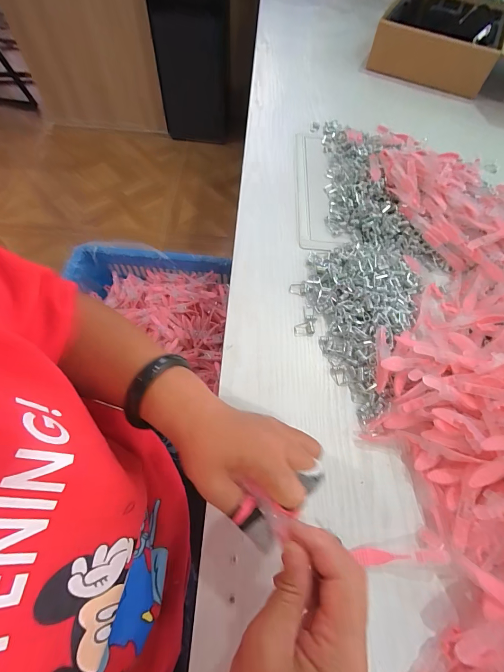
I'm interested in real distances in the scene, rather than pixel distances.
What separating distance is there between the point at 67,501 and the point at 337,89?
986 mm

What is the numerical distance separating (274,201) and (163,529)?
476 millimetres

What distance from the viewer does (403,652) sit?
246 mm

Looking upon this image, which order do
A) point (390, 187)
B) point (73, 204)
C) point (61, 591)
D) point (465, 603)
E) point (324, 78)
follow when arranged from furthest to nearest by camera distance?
point (73, 204)
point (324, 78)
point (390, 187)
point (465, 603)
point (61, 591)

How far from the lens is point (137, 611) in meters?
0.271

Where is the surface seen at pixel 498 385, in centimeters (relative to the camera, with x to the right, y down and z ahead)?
(24.5, 4.9, 31.7)

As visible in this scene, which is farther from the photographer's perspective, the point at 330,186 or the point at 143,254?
the point at 143,254

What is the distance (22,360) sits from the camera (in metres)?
0.216

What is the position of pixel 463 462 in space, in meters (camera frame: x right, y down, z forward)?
(0.198, 0.118, 0.298)

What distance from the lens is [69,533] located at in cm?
21.0

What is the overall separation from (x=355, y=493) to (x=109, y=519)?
0.703 feet

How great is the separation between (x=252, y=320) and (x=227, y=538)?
0.749 feet

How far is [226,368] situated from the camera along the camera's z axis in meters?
0.361

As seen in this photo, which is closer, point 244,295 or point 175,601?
point 175,601

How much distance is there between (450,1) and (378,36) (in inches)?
18.20

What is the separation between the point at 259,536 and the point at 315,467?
0.198ft

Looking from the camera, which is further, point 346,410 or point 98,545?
point 346,410

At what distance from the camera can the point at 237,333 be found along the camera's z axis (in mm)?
382

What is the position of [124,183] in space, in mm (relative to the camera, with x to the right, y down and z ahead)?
(-653, -781, 1629)

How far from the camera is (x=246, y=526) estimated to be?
0.225 m

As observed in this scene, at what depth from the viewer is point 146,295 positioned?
2.770ft

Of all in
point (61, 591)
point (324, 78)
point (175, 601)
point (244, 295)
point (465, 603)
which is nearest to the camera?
point (61, 591)

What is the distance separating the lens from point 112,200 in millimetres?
1645
